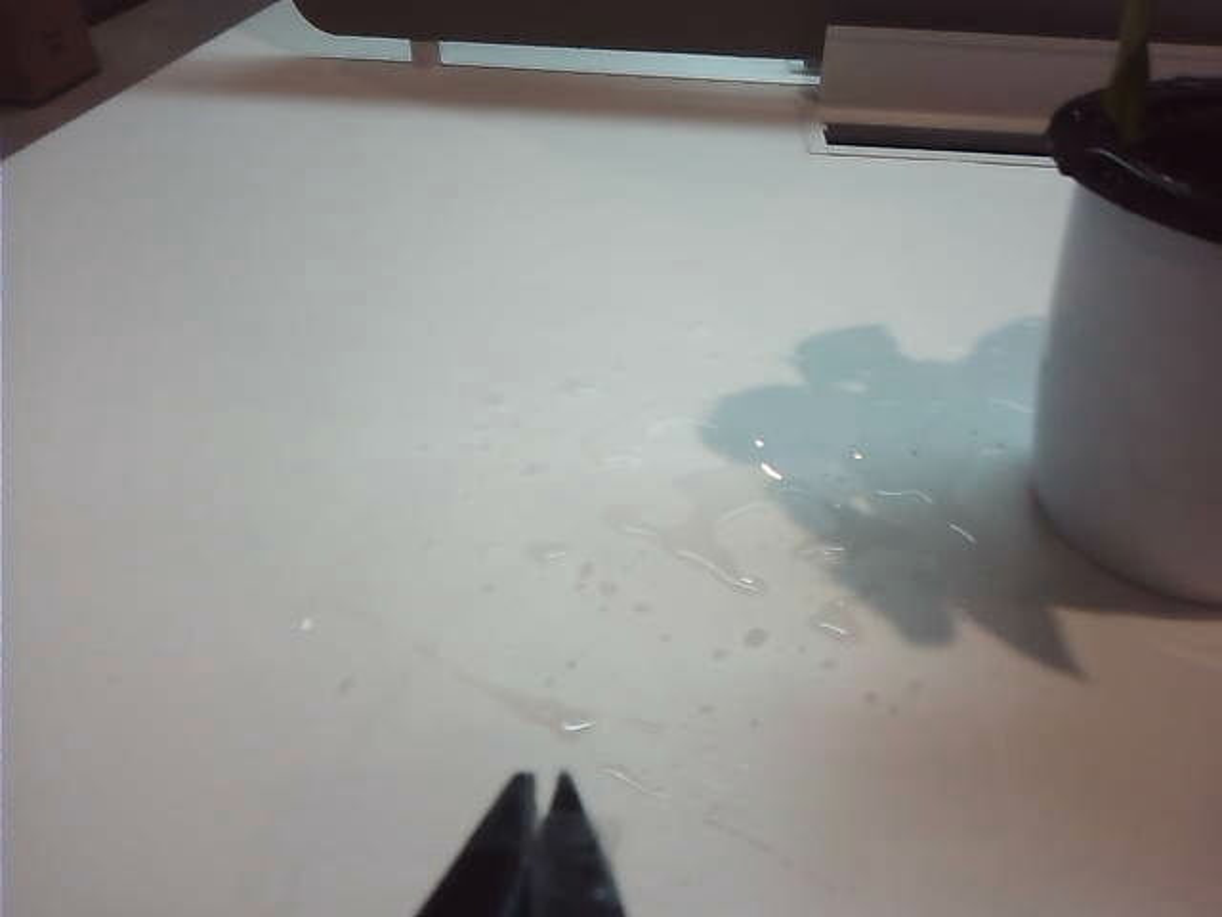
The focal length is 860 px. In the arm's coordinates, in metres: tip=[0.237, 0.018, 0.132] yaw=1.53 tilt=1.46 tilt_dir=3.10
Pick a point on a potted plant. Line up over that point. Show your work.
Potted plant: at (1131, 373)
Where the gripper would land: below the image
Gap right in the image: about 0.148 m
Gap up in the image: about 0.158 m
Image right, in the arm's axes = (cos(yaw), sin(yaw)) = (cos(1.53), sin(1.53)) = (0.041, 0.999)
Image up, in the arm's axes = (-sin(yaw), cos(yaw)) = (-0.999, 0.041)
Move = gap right * image right + gap up * image up = 0.148 * (0.041, 0.999) + 0.158 * (-0.999, 0.041) = (-0.152, 0.154) m
New position = tip + move = (0.237, 0.018) + (-0.152, 0.154) = (0.085, 0.172) m
Distance to move = sqrt((-0.152)^2 + 0.154^2) = 0.216 m
Already lined up (within 0.02 m)? 0.216 >= 0.02, so no
